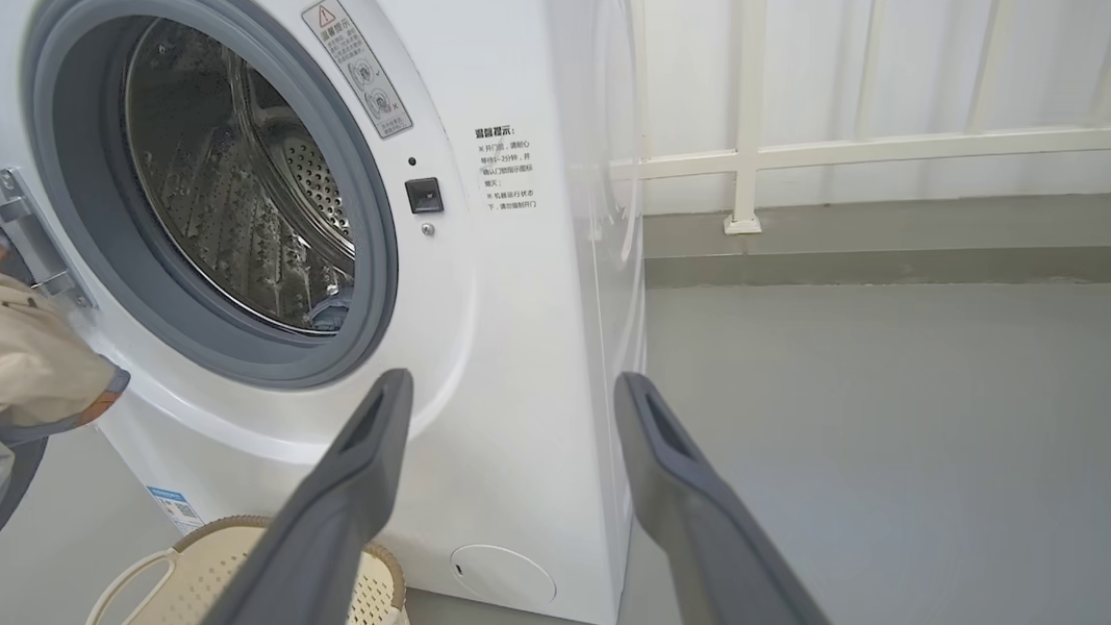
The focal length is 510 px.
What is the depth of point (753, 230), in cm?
104.0
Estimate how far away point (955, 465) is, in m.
0.578
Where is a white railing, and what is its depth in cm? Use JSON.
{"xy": [1009, 139], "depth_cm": 85.0}
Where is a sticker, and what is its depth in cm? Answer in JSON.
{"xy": [328, 22], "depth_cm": 28.2}
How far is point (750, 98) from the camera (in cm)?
91.3
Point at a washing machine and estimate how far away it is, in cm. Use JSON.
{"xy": [296, 170], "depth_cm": 68.5}
